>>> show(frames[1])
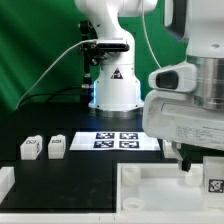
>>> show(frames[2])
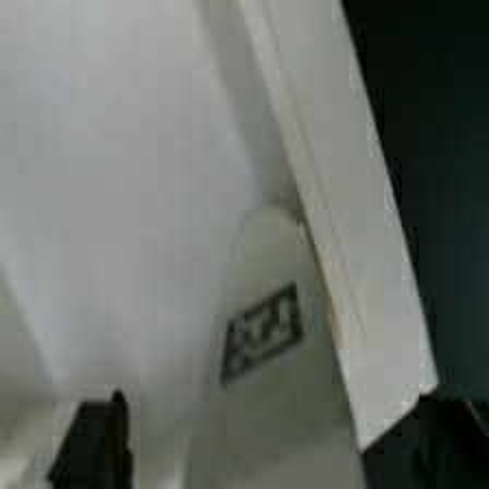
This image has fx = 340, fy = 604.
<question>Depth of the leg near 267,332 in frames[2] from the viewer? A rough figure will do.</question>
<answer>10 cm</answer>
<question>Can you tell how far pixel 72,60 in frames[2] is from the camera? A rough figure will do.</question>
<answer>14 cm</answer>
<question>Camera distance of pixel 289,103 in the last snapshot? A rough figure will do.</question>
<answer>11 cm</answer>
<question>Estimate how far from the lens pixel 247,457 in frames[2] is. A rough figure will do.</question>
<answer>8 cm</answer>
